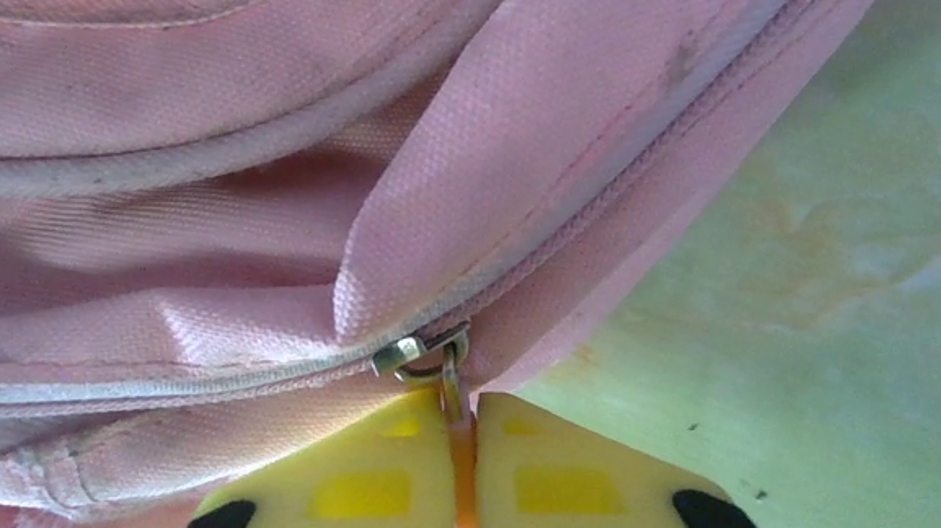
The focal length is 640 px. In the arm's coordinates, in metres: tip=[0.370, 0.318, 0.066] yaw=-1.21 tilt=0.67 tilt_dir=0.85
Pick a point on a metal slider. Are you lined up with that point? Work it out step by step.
Metal slider: pixel (411, 352)
Going straight down, the gripper lands at: (515, 391)
Error right in the image ~ -0.007 m
Error up in the image ~ 0.011 m
Image right, in the arm's axes = (cos(yaw), sin(yaw)) = (cos(-1.21), sin(-1.21)) = (0.353, -0.936)
Image up, in the arm's axes = (-sin(yaw), cos(yaw)) = (0.936, 0.353)
Move = error right * image right + error up * image up = -0.007 * (0.353, -0.936) + 0.011 * (0.936, 0.353) = (0.008, 0.010) m
Goal = tip + move = (0.370, 0.318) + (0.008, 0.010) = (0.378, 0.328) m
Distance to move = sqrt(0.008**2 + 0.010**2) = 0.013 m
Lined up (within 0.02 m)? 0.013 < 0.02, so yes
